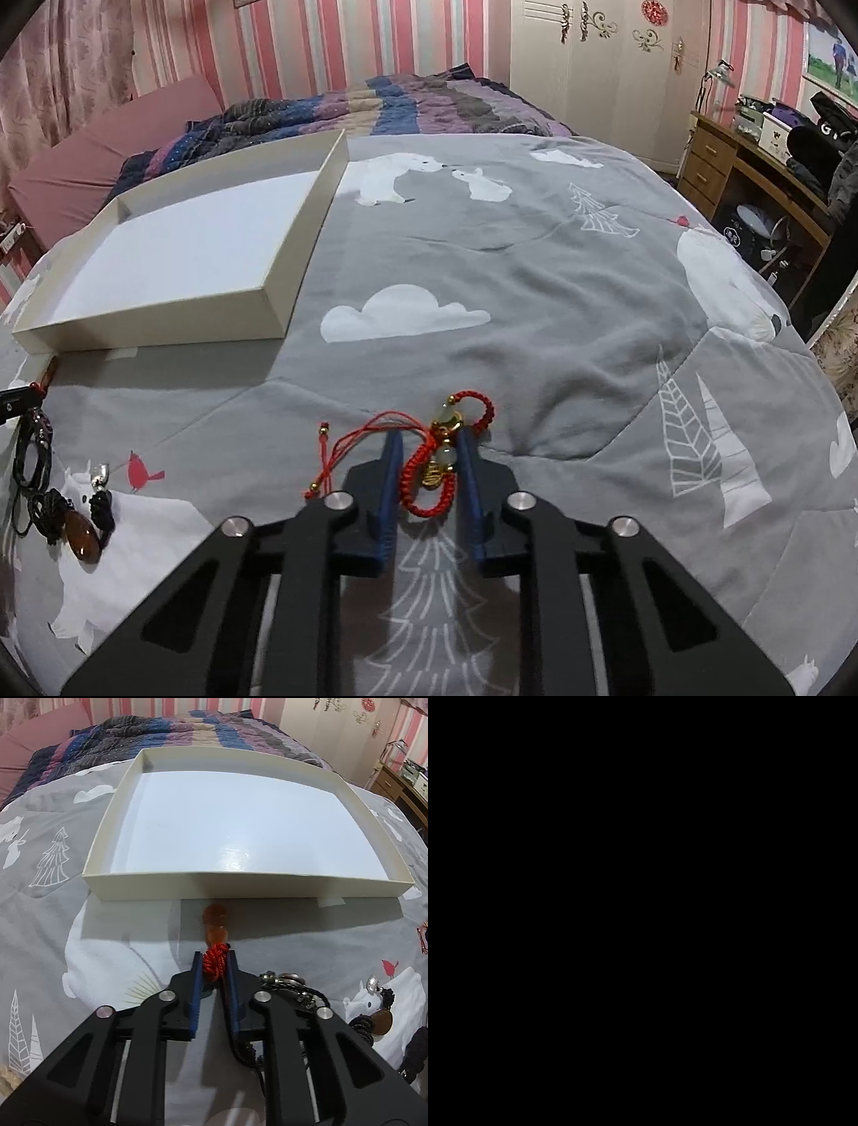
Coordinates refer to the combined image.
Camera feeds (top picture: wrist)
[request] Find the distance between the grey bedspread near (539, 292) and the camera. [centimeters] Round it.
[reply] 17 centimeters.
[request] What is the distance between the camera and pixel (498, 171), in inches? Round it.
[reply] 11 inches.
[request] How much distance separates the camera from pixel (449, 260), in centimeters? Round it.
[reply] 19 centimeters.
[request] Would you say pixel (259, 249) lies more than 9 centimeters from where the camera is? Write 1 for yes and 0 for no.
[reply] 1
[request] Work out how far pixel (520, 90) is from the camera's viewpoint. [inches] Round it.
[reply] 66 inches.
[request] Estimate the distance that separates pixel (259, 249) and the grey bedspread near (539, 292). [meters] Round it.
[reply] 0.19 meters.
